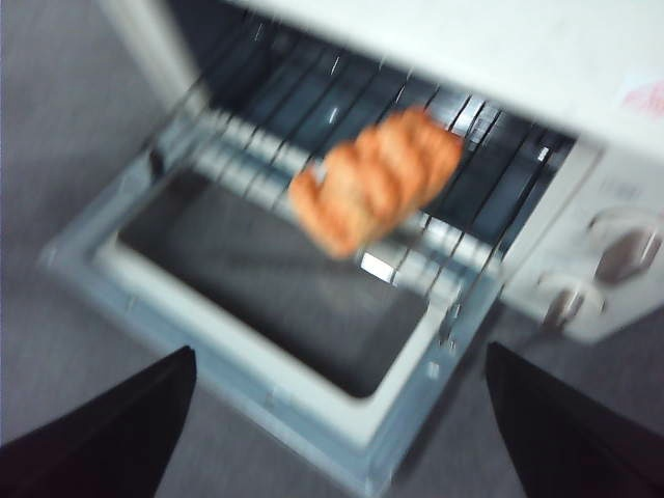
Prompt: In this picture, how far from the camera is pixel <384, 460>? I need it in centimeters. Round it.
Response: It's about 28 centimeters away.

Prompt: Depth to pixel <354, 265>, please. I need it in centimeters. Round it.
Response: Looks like 37 centimeters.

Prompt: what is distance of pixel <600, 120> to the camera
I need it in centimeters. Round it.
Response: 17 centimeters.

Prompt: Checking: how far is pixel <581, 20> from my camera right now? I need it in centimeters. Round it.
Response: 18 centimeters.

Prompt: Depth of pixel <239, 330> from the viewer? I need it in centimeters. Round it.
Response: Pixel <239, 330> sits about 32 centimeters away.

